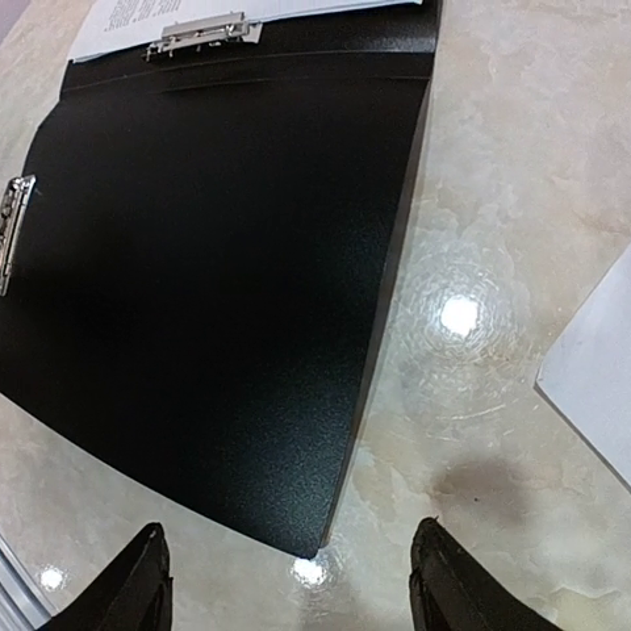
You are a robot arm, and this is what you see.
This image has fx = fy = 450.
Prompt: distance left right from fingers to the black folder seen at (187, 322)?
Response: Left by 1.9 inches

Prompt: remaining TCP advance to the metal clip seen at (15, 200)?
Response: Approx. 10.1 inches

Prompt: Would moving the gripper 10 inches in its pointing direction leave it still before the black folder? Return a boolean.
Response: False

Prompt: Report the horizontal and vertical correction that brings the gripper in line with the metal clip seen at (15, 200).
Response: Left by 8.5 inches, then up by 1.6 inches

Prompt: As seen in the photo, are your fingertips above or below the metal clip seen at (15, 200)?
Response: Below

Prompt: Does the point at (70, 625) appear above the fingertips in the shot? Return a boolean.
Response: False

